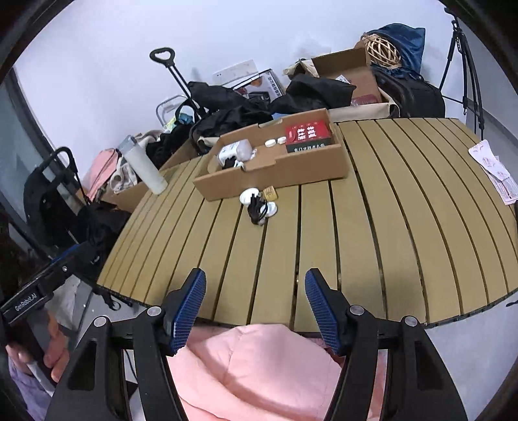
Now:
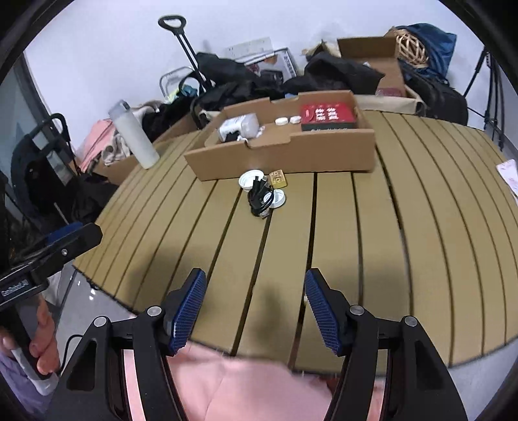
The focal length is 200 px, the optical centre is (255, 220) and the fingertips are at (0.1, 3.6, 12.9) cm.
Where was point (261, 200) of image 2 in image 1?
[258, 211]
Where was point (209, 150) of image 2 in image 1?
[213, 176]
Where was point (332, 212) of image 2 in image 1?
[314, 215]
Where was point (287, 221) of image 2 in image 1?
[279, 227]
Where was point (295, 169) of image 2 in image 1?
[283, 184]
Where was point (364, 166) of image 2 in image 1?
[338, 174]
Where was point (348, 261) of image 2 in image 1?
[328, 253]
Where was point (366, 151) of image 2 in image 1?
[337, 162]
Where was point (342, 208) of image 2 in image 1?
[322, 211]
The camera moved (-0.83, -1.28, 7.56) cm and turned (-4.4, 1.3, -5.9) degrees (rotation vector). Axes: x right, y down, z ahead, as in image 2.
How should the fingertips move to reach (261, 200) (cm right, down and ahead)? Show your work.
In image 1: (258, 211)
Lens distortion: small
With the camera's turn undone = (258, 211) rotated by (4.4, -1.3, 5.9) degrees = (255, 196)
Parallax in x = 255 − 261 = -6 px, too small to triangulate
Estimated depth ≈ 27.4 cm
Right of the camera = (x − centre x) × depth ÷ focal length = (261 − 255) × 27.4 ÷ 200 = 0.8 cm
Down from the camera = (y − centre y) × depth ÷ focal length = (200 − 220) × 27.4 ÷ 200 = -2.7 cm
Offset = (right, down, depth) − fingertips = (0.8, -2.7, 27.4) − (0.1, 3.6, 12.9) = (0.7, -6.3, 14.5) cm
Would the fingertips close on that exact spot? no
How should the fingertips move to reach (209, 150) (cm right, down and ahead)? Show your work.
In image 1: (213, 176)
Lens distortion: small
With the camera's turn undone = (213, 176) rotated by (4.4, -1.3, 5.9) degrees = (213, 155)
Parallax in y = 155 − 150 = 5 px, too small to triangulate
Estimated depth ≈ 30.4 cm
Right of the camera ≈ -7.4 cm
Down from the camera ≈ -11.2 cm
Offset = (right, down, depth) − fingertips = (-7.4, -11.2, 30.4) − (0.1, 3.6, 12.9) = (-7.5, -14.8, 17.5) cm
Would the fingertips close on that exact spot? no
